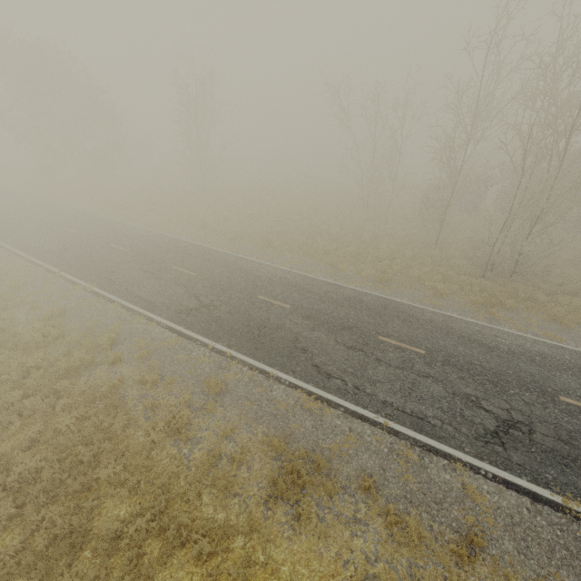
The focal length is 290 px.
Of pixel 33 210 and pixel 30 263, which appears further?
pixel 33 210

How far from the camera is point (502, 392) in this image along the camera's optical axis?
31.0ft

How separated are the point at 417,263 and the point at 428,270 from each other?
50.1 inches

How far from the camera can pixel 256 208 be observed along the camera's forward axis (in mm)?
28406

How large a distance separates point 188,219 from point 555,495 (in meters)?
24.8

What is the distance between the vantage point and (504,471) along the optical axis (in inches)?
291

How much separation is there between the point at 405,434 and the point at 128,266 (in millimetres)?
15729

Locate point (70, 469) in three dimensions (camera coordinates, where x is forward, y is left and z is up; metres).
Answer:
(7.28, 5.51, -4.49)

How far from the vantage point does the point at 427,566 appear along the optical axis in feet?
19.2

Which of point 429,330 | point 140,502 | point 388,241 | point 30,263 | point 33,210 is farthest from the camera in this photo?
point 33,210

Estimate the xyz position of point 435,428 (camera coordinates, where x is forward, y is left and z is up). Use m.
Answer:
(8.33, -4.15, -3.97)

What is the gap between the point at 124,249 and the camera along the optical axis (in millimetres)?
18344

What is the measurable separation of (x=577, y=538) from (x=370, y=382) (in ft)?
17.8

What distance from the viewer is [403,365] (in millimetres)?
10367

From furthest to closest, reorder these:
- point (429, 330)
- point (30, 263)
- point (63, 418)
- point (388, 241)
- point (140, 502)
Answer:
point (388, 241)
point (30, 263)
point (429, 330)
point (63, 418)
point (140, 502)

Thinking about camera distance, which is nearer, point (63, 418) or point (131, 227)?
point (63, 418)

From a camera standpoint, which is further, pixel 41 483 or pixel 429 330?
pixel 429 330

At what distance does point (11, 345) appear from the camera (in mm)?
10727

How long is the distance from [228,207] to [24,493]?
82.4 ft

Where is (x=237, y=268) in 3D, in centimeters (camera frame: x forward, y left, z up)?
(1669, 305, 128)

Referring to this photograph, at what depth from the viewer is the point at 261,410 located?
29.0ft

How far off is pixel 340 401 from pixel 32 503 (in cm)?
772
